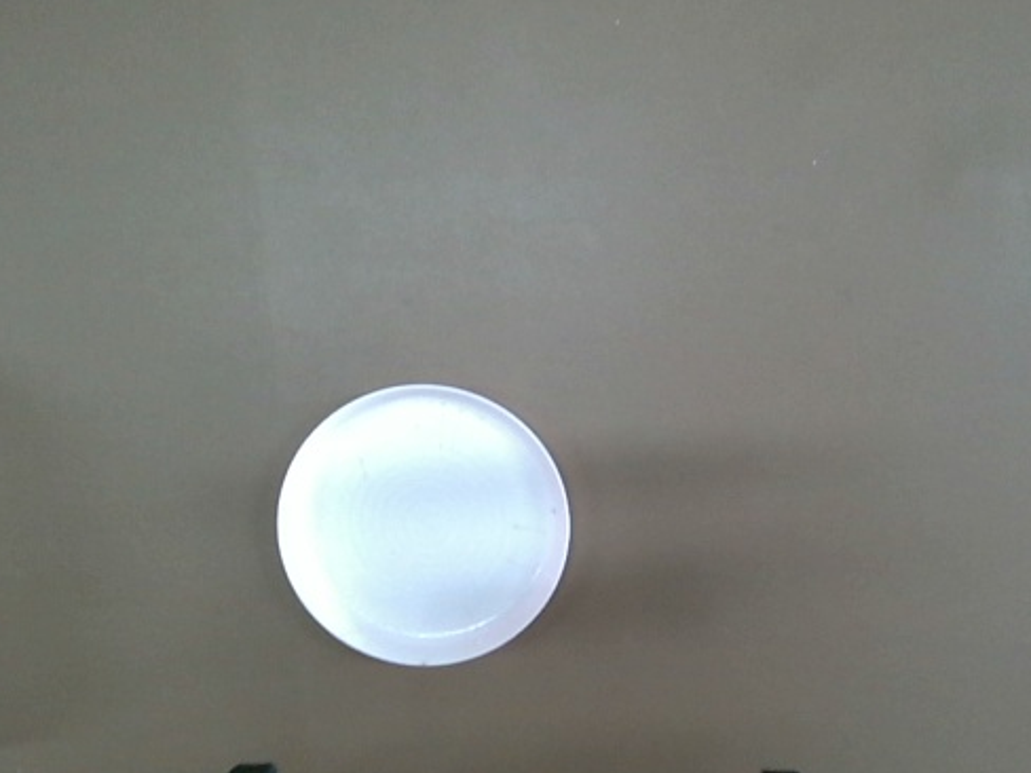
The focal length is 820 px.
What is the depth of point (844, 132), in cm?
51.9
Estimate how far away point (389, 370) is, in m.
0.521
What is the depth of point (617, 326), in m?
0.529
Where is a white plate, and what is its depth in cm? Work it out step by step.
Pixel: (421, 499)
Endpoints: (277, 524), (569, 524)
Span in the image = 569 - 277 = 292 px
Real span: about 18.6 cm
Distance = focal length * real span / span in the image = 820 * 18.6 / 292 = 52.2 cm
